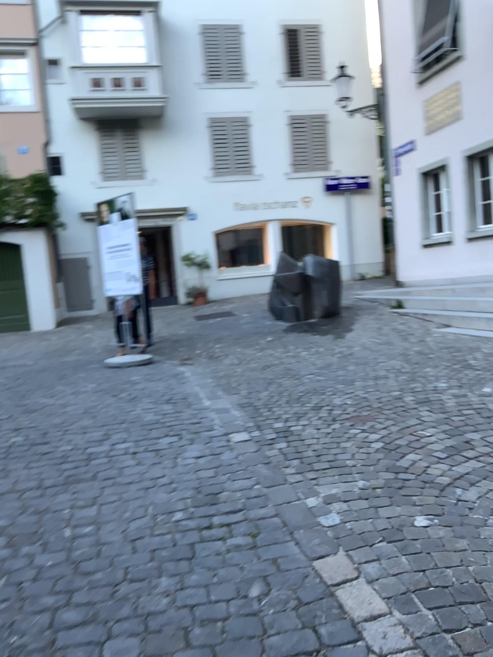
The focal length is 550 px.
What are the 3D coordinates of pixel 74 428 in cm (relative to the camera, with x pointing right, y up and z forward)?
(-139, -87, 448)

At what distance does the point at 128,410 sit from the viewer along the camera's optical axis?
16.1ft

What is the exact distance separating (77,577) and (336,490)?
1.34 meters

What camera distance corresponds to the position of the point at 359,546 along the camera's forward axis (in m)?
2.35

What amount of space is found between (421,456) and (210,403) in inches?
87.2

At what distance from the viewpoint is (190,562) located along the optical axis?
7.83ft

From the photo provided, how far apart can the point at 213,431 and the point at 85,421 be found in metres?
1.23

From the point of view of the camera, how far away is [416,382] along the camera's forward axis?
15.5 feet

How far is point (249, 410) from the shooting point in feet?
15.1

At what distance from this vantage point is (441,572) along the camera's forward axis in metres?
2.12

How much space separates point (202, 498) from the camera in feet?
9.92

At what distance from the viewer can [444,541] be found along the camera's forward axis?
2.32m

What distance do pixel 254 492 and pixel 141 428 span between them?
1609mm

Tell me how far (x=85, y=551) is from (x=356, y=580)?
1251 mm

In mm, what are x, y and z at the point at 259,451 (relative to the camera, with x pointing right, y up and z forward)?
(92, -861, 3639)

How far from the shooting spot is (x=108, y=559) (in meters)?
2.47

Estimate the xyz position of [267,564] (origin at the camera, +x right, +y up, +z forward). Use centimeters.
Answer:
(9, -102, 231)
